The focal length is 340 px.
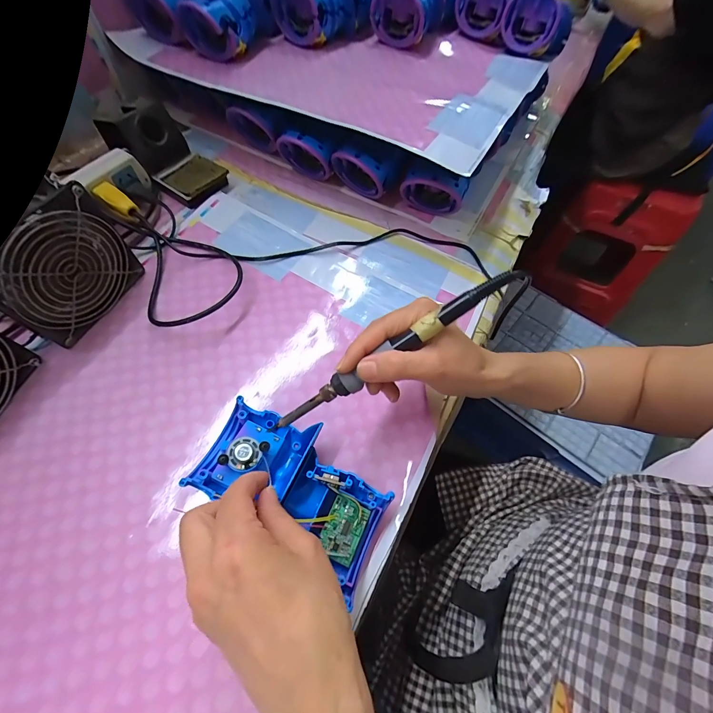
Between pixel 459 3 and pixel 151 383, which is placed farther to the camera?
pixel 459 3

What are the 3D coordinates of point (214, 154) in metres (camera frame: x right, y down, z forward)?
(-0.212, -0.302, 0.505)

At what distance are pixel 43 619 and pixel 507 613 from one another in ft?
1.223

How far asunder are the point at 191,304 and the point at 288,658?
33.9 centimetres

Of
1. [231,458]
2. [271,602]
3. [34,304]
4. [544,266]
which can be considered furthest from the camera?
[544,266]

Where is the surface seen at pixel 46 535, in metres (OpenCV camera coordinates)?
(-0.251, 0.145, 0.273)

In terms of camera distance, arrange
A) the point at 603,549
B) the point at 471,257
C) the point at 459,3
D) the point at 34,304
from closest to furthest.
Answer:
the point at 603,549 → the point at 34,304 → the point at 471,257 → the point at 459,3

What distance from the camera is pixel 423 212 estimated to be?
0.467 metres

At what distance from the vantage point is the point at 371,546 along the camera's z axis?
26.7 cm

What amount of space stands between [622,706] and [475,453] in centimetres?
74.1

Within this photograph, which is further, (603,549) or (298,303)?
(298,303)

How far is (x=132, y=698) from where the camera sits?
23.0 centimetres

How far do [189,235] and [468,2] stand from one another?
53.4 cm

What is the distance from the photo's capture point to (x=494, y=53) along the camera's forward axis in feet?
1.721

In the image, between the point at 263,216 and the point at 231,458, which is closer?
the point at 231,458

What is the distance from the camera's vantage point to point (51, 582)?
26.0 cm

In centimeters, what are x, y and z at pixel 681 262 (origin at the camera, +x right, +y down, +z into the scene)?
(148.7, -43.3, 154.6)

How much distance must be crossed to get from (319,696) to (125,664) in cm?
18.4

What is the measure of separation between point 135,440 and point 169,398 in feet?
0.150

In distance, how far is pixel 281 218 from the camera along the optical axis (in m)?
0.444

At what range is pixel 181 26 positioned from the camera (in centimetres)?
43.9

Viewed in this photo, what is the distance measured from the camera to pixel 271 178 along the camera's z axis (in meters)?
0.489

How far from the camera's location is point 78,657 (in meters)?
0.239
